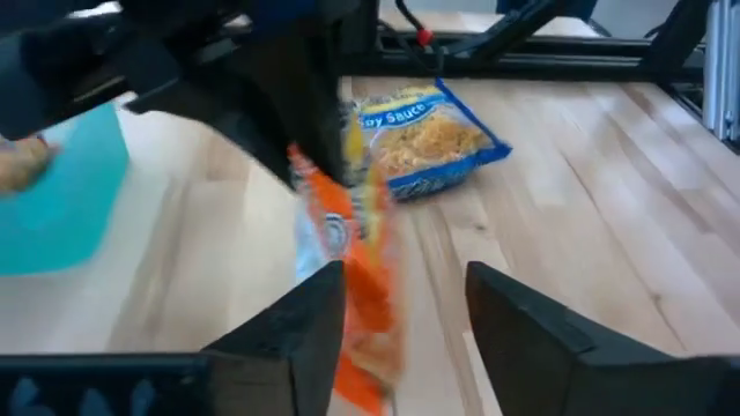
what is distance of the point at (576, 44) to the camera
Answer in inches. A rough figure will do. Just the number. 17
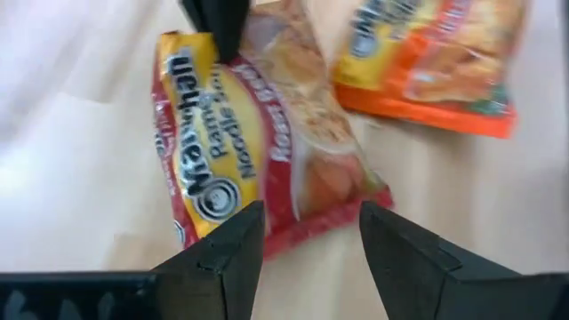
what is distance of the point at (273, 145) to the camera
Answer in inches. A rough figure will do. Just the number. 6
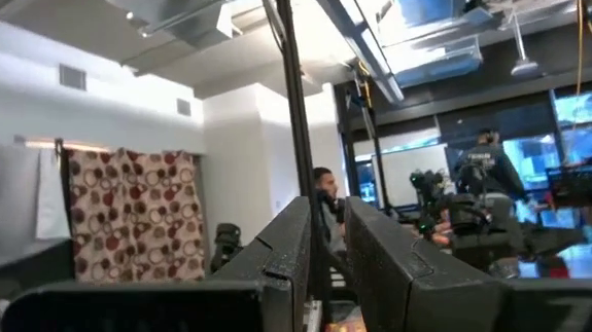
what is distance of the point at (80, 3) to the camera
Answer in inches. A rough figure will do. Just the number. 108
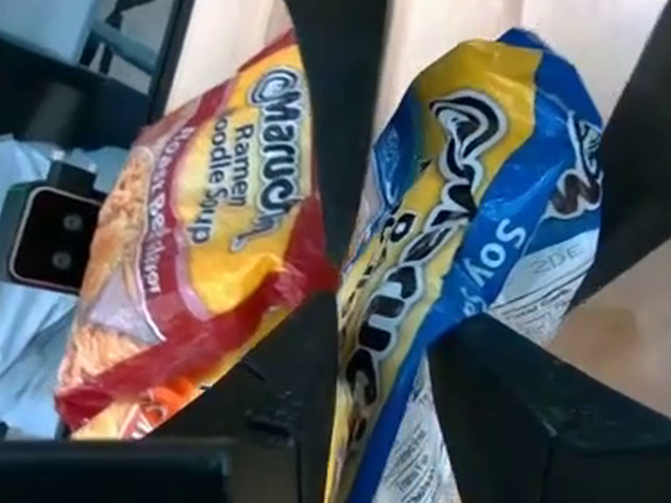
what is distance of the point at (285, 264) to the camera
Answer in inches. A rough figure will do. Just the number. 6
